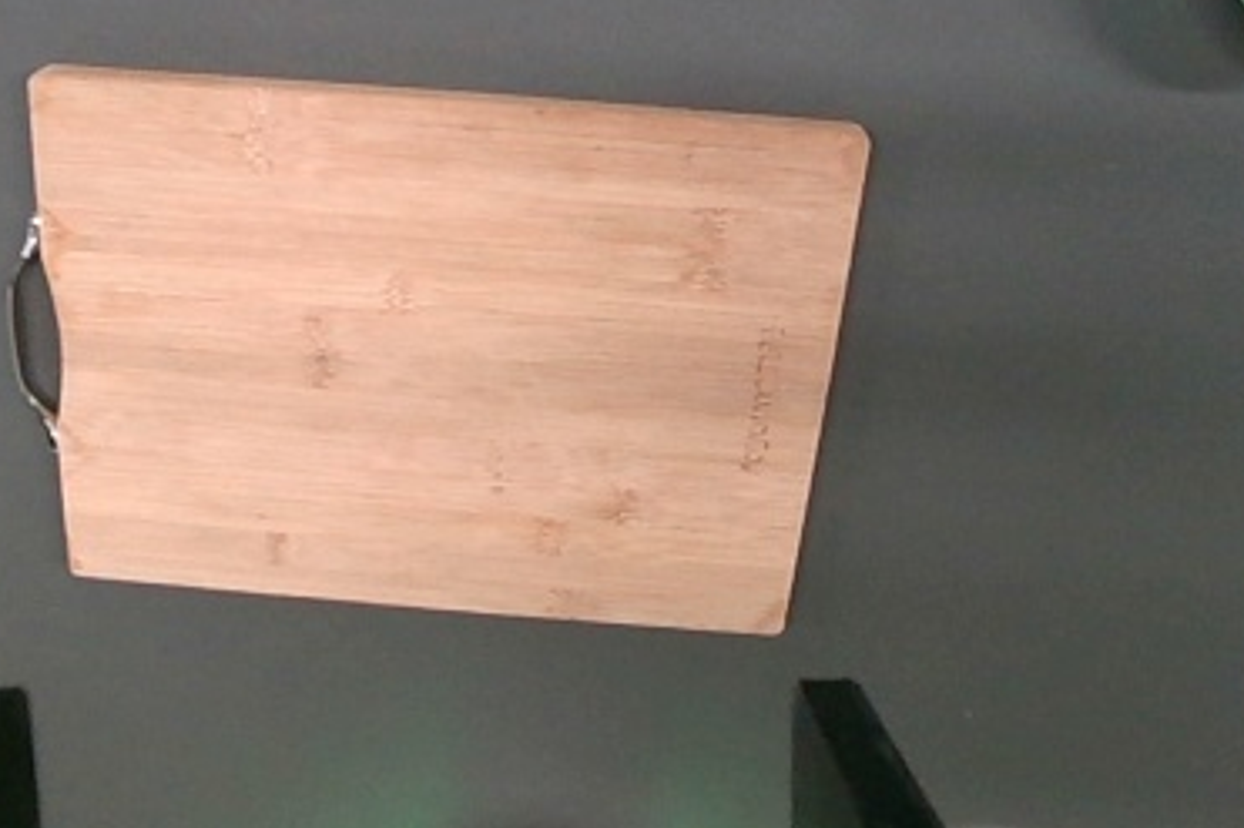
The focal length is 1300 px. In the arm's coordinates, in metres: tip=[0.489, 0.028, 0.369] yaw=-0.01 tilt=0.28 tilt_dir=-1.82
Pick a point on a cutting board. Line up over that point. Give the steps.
Cutting board: at (437, 350)
Going straight down, the gripper lands at: (535, 100)
Error right in the image ~ -0.042 m
Error up in the image ~ -0.106 m
Image right, in the arm's axes = (cos(yaw), sin(yaw)) = (cos(-0.01), sin(-0.01)) = (1.000, -0.010)
Image up, in the arm's axes = (-sin(yaw), cos(yaw)) = (0.010, 1.000)
Move = error right * image right + error up * image up = -0.042 * (1.000, -0.010) + (-0.106) * (0.010, 1.000) = (-0.043, -0.106) m
New position = tip + move = (0.489, 0.028) + (-0.043, -0.106) = (0.446, -0.078) m
Length of the move = sqrt((-0.043)**2 + (-0.106)**2) = 0.114 m
Already lined up (within 0.02 m)? 0.114 >= 0.02, so no
